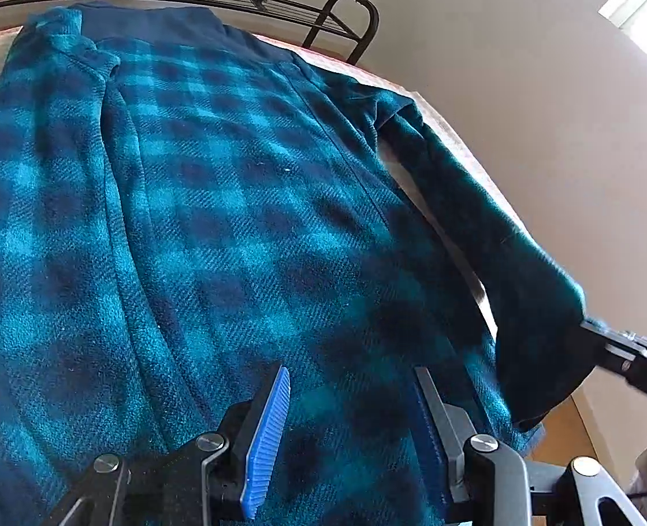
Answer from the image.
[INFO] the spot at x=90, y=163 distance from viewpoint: 18 centimeters
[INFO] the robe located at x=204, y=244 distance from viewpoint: 21 centimeters
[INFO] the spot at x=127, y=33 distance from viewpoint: 32 centimeters
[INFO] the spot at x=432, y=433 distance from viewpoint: 7 centimeters
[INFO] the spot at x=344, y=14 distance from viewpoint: 128 centimeters
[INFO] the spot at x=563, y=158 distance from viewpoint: 89 centimeters
